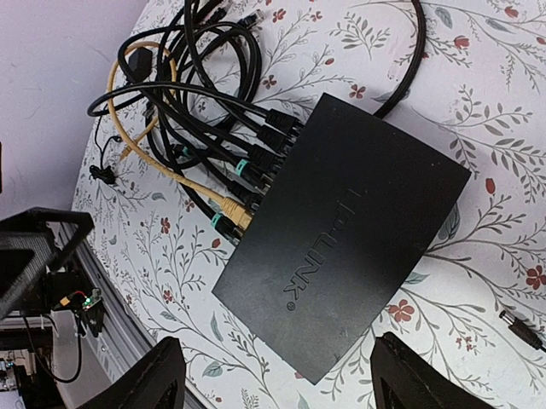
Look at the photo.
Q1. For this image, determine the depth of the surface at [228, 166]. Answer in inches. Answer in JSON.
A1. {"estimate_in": 10.2}

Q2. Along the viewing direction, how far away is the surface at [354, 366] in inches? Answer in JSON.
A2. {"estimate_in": 6.8}

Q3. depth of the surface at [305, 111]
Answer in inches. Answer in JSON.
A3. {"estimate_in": 8.6}

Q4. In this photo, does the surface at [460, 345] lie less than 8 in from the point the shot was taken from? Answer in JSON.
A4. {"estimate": true}

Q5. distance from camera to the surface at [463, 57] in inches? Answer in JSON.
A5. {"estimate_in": 6.0}

